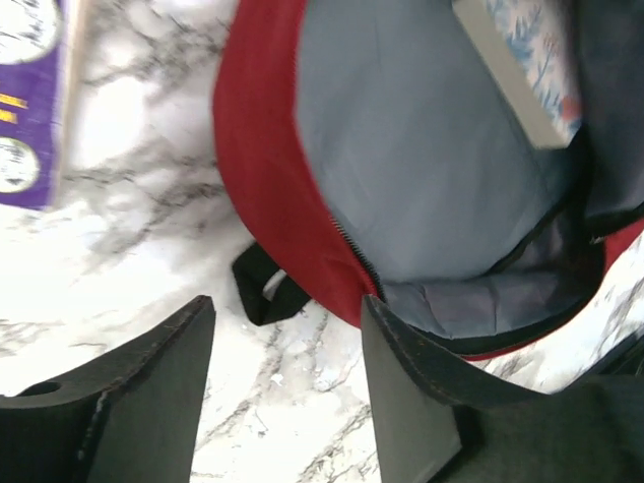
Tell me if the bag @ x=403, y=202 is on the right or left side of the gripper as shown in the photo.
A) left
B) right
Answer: B
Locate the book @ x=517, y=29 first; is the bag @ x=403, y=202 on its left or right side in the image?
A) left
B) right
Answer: A
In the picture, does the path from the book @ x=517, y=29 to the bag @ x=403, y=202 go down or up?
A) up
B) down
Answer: B
